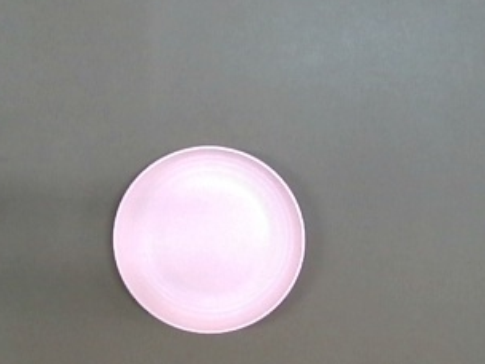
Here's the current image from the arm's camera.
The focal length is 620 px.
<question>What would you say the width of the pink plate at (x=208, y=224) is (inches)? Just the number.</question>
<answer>7.7</answer>
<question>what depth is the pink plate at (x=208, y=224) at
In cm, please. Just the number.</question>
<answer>64.7</answer>
